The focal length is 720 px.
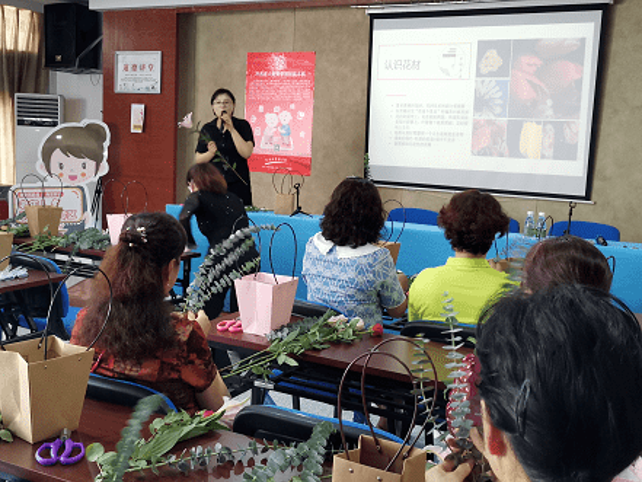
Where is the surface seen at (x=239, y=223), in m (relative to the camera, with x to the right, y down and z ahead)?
(-0.52, -0.11, 4.57)

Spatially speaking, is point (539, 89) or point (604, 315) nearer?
point (604, 315)

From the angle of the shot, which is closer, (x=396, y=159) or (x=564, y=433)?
(x=564, y=433)

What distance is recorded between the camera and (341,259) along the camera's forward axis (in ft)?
9.75

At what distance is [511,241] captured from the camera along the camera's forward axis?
436 cm

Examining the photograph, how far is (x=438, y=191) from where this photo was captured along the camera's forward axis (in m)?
6.90

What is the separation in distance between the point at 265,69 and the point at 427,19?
71.6 inches

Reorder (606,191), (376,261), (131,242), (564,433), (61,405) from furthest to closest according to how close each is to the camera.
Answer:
1. (606,191)
2. (376,261)
3. (131,242)
4. (61,405)
5. (564,433)

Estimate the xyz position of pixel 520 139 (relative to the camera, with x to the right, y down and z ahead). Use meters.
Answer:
(1.76, -0.90, 6.49)

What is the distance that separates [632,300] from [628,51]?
272 cm

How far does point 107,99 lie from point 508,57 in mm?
4643

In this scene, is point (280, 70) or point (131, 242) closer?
point (131, 242)

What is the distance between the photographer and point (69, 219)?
5.70 meters

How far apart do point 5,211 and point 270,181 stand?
3.07 m

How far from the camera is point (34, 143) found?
880 cm

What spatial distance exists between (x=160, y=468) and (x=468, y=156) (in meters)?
5.74

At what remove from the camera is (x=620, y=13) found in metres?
6.05

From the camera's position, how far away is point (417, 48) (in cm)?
688

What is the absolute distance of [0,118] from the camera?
342 inches

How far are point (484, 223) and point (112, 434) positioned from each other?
1628 mm

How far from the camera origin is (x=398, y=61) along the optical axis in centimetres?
700

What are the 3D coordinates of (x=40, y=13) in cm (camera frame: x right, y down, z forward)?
(-354, -286, 906)

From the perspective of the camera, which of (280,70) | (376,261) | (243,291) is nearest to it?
(243,291)
